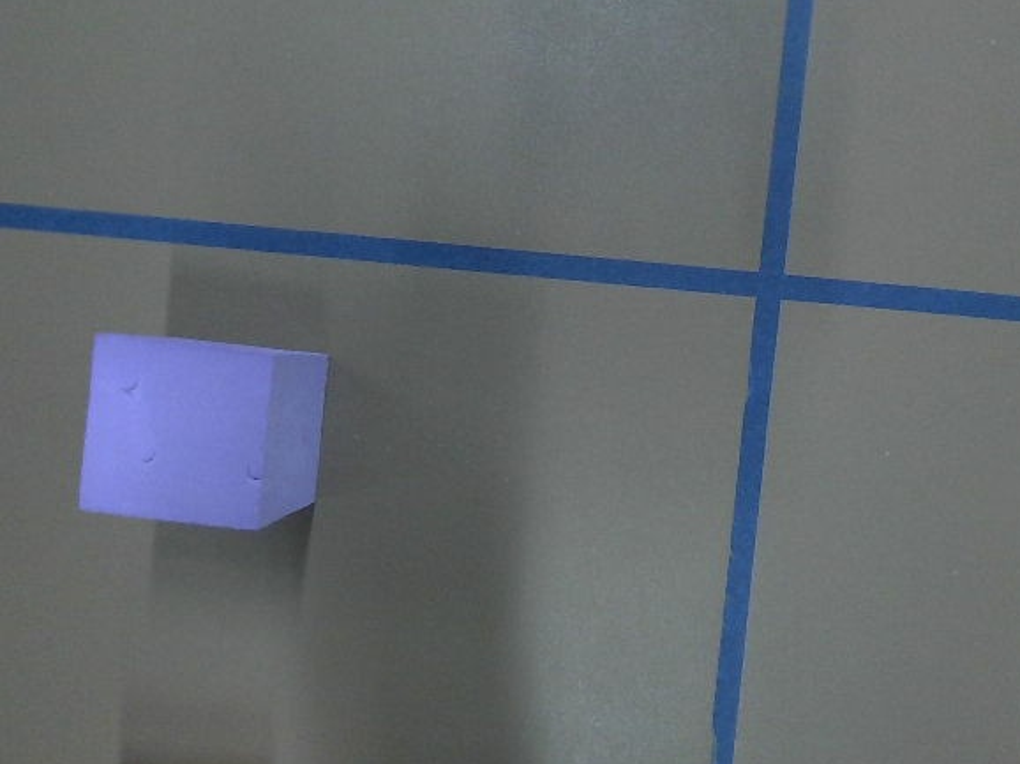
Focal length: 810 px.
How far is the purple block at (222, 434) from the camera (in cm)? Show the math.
True size ≈ 7.9 cm
Endpoints: (87, 421), (317, 444)
Apparent size = √((317 - 87)² + (444 - 421)²) = 231 px
Depth = focal length · true size / apparent size = 810 · 7.9 / 231 = 27.7 cm
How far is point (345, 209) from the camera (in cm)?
32.7
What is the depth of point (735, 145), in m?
0.323
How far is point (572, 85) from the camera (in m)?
0.323
